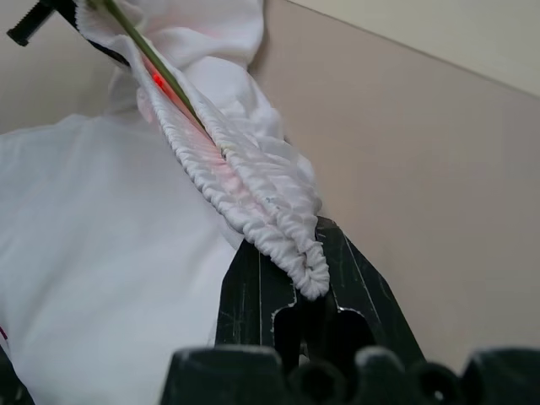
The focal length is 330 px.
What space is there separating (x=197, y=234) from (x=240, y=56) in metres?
0.14

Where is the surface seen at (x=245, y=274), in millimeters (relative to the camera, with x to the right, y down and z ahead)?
(-4, 14, 63)

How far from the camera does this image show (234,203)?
7.1cm

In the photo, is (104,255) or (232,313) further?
(104,255)

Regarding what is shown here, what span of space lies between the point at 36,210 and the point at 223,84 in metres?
0.15

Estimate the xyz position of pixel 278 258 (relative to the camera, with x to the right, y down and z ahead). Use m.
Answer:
(0.002, 0.011, 0.063)

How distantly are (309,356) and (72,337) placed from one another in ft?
0.55

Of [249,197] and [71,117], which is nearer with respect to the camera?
[249,197]

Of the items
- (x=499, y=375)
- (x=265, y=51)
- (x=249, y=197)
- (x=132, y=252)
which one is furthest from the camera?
(x=265, y=51)

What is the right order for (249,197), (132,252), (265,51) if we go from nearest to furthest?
(249,197) < (132,252) < (265,51)

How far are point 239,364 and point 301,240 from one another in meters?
0.03

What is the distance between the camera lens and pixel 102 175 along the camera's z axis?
22.7cm

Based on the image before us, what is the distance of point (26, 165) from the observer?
0.24 metres

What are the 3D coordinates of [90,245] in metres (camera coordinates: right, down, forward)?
(-0.107, 0.027, 0.202)

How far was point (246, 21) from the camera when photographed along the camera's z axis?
0.866 ft

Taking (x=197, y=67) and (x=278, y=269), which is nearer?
(x=278, y=269)

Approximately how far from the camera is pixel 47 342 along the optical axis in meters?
0.18

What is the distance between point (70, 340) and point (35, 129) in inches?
6.67

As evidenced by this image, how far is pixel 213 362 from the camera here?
50 millimetres

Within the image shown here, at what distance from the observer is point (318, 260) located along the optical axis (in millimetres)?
64

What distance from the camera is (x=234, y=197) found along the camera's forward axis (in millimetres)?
73

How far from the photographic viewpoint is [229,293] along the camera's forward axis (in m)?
0.06

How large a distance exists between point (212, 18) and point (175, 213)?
0.523ft
